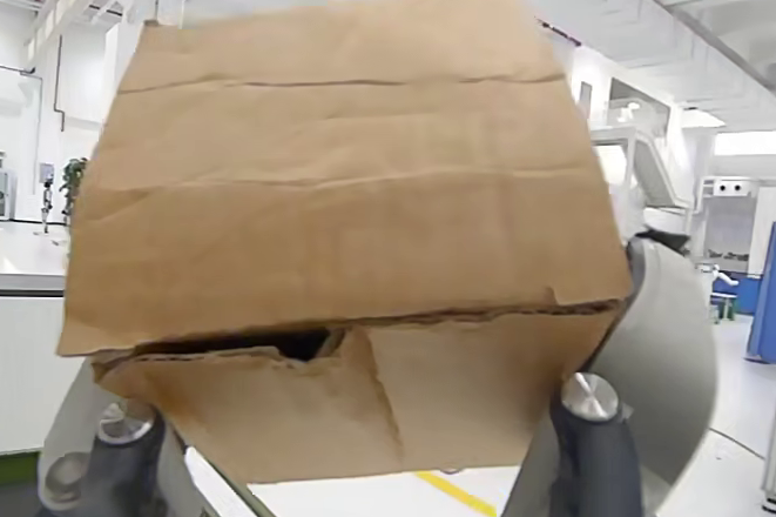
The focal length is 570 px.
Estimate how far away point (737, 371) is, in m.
5.51
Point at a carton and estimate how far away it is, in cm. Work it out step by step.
Pixel: (345, 170)
Opposite edges: (67, 277), (613, 208)
Size in the image = sqrt((613 - 67)^2 + (277 - 208)^2) = 550 px
True size ≈ 8.1 cm
Distance = focal length * true size / size in the image = 570 * 8.1 / 550 = 8.4 cm
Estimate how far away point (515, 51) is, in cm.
9.9
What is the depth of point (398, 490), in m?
2.71
